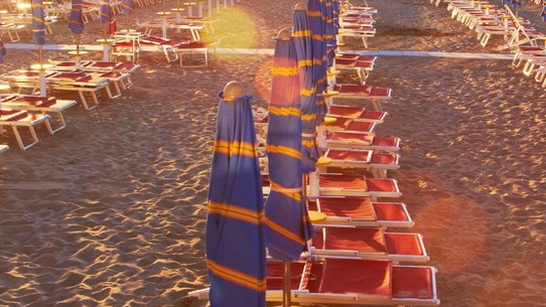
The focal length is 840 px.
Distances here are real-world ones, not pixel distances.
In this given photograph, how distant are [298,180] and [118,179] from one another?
5.28m

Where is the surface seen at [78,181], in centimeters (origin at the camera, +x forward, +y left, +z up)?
(1033, 233, -33)

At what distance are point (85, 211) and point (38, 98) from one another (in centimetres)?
450

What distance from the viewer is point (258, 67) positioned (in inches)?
707

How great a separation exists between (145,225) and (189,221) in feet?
1.48

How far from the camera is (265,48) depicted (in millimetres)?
20751

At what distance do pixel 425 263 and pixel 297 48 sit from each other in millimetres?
2259

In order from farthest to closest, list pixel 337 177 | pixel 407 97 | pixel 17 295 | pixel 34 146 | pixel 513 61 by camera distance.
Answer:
pixel 513 61
pixel 407 97
pixel 34 146
pixel 337 177
pixel 17 295

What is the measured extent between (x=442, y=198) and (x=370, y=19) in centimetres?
1470

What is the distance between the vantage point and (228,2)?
3281 cm

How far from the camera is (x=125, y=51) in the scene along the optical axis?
20.0 metres

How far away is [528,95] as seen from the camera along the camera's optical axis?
1510 centimetres

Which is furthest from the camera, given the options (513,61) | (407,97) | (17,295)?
(513,61)

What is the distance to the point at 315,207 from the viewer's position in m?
7.93

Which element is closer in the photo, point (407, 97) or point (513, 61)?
point (407, 97)

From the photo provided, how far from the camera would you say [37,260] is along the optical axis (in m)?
7.99

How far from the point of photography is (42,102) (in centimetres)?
1296

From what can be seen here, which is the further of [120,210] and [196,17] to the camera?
[196,17]

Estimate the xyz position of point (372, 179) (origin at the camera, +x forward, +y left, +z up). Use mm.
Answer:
(9038, -1076, -284)

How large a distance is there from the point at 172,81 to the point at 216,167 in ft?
42.6

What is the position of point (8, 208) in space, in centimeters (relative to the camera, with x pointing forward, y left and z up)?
(941, 286, -59)

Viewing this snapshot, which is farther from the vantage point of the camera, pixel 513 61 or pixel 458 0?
pixel 458 0

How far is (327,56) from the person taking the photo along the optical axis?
12.0 m
